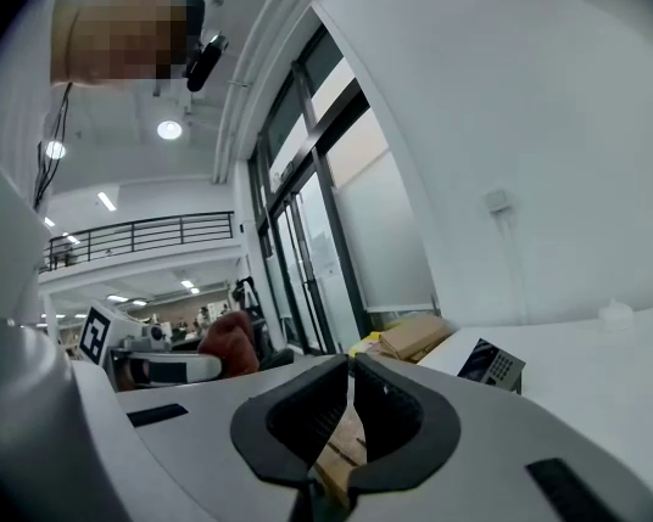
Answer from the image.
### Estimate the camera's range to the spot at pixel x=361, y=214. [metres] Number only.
1.573

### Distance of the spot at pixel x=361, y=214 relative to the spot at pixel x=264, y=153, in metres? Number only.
2.957

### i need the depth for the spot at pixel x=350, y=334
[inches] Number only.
70.6

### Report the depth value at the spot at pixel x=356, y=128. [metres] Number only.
1.474

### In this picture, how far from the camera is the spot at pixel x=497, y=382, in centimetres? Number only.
22.9

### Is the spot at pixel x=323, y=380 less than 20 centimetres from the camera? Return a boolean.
true

